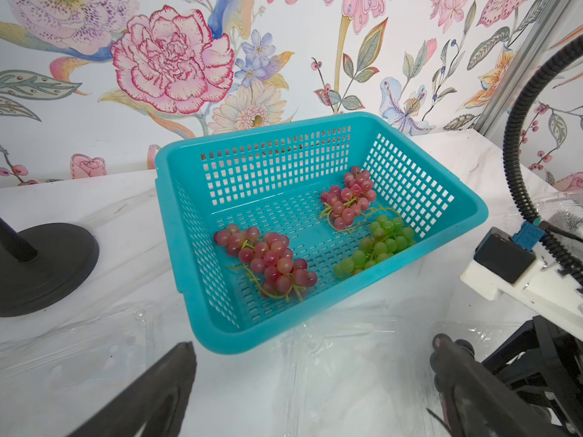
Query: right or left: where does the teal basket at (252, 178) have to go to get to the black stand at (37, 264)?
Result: left
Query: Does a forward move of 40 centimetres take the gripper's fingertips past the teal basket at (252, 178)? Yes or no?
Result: yes
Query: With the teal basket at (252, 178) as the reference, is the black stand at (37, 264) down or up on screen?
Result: down
